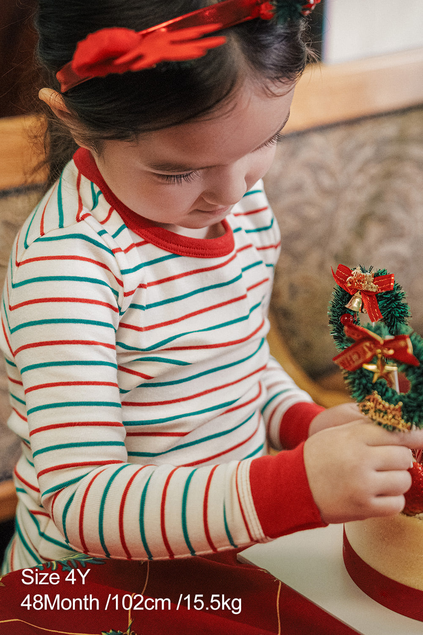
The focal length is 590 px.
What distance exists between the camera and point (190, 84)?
1.39 feet

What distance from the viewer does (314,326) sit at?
40.6 inches

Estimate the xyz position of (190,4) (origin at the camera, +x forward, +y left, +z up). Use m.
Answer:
(0.42, 0.01, 0.22)

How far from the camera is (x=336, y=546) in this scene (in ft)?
1.75

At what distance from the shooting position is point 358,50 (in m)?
1.32

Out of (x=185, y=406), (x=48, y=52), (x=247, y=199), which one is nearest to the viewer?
(x=48, y=52)

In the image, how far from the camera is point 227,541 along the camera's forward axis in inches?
17.8

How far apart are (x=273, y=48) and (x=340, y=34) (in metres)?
0.97

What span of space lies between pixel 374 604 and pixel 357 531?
2.3 inches

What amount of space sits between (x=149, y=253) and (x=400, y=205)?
66cm

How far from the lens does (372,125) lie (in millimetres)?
1040

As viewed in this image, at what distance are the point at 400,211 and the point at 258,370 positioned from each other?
1.78 feet

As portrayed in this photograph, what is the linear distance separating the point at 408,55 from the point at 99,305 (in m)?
0.87

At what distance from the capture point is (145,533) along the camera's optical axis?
465 millimetres

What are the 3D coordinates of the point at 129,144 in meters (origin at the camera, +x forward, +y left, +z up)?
(0.47, 0.06, 0.14)

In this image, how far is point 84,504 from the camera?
48 centimetres

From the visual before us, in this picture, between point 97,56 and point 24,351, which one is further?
point 24,351

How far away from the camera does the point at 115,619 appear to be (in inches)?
18.0

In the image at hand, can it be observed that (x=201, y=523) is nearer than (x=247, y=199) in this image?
Yes

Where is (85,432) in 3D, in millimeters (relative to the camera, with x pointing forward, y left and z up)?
(489, 105, -96)

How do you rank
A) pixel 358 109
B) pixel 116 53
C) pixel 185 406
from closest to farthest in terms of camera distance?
pixel 116 53 < pixel 185 406 < pixel 358 109

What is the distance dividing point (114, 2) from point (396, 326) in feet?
1.03

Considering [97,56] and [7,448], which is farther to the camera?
[7,448]
